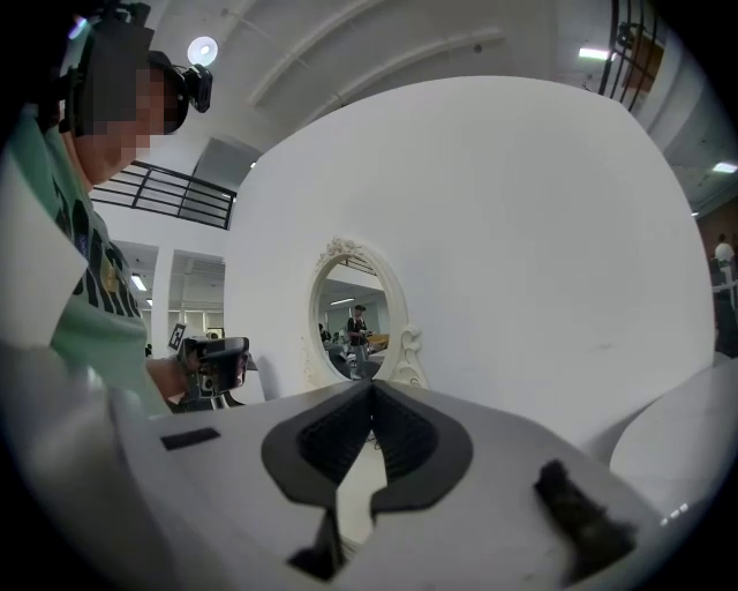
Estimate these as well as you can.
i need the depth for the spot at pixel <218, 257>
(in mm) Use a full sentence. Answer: Measured from the camera, the spot at pixel <218, 257> is 2122 mm away.
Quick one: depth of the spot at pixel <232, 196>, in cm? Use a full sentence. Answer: The z-distance from the camera to the spot at pixel <232, 196> is 243.3 cm.
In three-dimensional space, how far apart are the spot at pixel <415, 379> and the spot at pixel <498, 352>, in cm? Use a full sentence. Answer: The straight-line distance between the spot at pixel <415, 379> and the spot at pixel <498, 352> is 28.2 cm.
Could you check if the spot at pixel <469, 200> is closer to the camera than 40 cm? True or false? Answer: false
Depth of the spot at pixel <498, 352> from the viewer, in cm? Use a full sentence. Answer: From the viewpoint of this photo, the spot at pixel <498, 352> is 44.3 cm away.
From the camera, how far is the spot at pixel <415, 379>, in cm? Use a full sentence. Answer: From where the picture was taken, the spot at pixel <415, 379> is about 55.9 cm away.
